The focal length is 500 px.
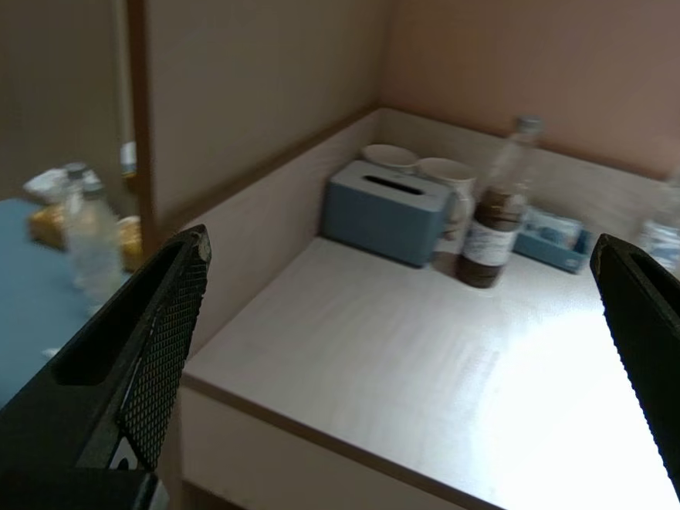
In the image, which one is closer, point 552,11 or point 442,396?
point 442,396

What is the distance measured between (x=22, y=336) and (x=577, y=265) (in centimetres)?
77.8

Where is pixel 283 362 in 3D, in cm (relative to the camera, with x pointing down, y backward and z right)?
(11.1, -52.1, -5.8)

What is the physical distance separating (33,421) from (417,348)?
20.34 inches

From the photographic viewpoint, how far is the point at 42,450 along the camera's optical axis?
0.223 feet

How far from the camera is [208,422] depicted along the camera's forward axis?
504 mm

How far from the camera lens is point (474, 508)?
418mm

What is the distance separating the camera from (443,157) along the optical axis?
846 mm

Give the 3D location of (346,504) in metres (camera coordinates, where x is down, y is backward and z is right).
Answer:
(0.241, -0.478, 0.007)

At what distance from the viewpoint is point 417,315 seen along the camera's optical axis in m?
0.617

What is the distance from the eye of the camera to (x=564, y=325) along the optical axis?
644 millimetres

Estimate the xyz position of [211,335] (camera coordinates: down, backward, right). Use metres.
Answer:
(0.086, -0.540, -0.138)

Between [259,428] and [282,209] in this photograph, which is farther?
[282,209]

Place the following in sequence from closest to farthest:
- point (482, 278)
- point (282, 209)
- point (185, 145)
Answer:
point (185, 145) < point (282, 209) < point (482, 278)

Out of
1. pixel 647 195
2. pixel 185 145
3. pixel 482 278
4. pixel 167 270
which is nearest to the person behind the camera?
pixel 167 270

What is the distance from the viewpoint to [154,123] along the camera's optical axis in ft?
1.227

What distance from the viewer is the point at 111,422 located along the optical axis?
7.6 cm

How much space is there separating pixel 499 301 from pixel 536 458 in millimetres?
250

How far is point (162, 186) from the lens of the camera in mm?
407

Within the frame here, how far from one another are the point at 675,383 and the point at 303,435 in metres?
0.412

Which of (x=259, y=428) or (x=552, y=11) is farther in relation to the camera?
(x=552, y=11)

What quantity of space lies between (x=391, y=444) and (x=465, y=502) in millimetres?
79

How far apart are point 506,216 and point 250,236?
320 mm
